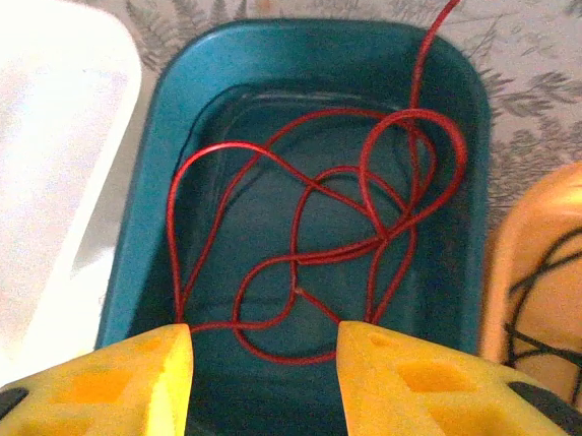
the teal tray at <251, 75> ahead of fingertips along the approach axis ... 18 centimetres
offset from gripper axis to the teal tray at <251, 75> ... 1 centimetre to the left, 3 centimetres up
